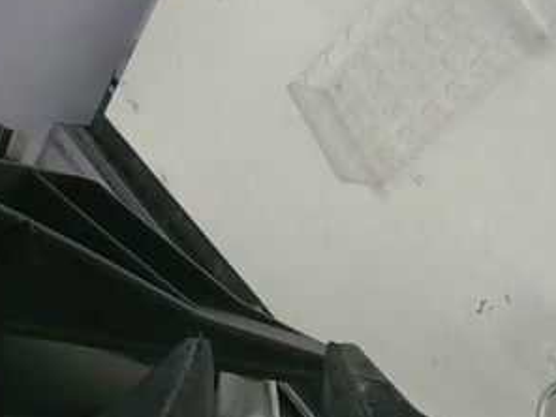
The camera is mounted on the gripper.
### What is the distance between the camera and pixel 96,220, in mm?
~192 millimeters.

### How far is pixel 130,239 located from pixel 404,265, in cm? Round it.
~31 centimeters.

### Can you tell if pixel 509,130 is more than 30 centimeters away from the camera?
Yes.

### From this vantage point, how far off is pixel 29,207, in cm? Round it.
~17 centimeters.

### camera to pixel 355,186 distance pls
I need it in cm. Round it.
~51 centimeters.

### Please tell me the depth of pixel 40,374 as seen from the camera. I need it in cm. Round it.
~16 centimeters.

